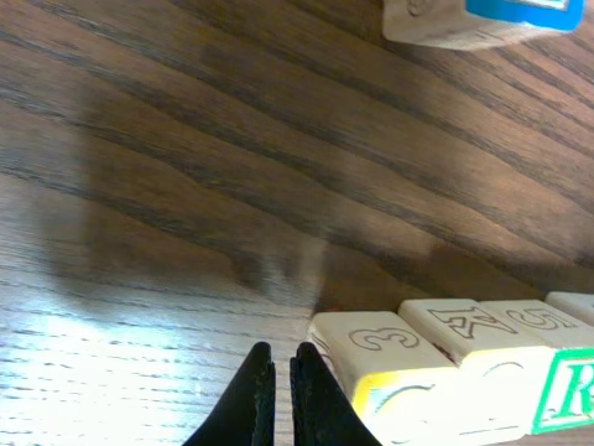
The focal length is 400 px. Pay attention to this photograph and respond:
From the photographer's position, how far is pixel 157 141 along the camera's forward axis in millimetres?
93

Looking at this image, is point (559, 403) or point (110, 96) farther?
point (559, 403)

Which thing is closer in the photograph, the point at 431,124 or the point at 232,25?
the point at 232,25

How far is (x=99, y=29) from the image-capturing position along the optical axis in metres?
0.083

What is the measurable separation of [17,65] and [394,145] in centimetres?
9.2

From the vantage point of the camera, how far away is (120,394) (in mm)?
107

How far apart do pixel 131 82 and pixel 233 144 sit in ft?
0.088

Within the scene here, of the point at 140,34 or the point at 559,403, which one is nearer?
the point at 140,34

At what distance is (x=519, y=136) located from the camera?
12.7 cm

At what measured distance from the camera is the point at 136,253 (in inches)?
3.87

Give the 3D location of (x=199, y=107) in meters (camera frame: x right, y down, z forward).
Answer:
(-0.023, -0.027, 0.094)

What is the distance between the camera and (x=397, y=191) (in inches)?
4.65

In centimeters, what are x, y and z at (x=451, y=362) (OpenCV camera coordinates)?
(3.9, 3.6, 10.4)

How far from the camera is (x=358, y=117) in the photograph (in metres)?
0.108

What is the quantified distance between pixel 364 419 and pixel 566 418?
0.069 m

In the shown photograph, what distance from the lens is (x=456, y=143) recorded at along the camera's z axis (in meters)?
0.120

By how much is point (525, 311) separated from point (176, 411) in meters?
0.113

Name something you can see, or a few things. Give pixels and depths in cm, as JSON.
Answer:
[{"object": "yellow block", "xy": [383, 371], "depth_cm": 9.5}]
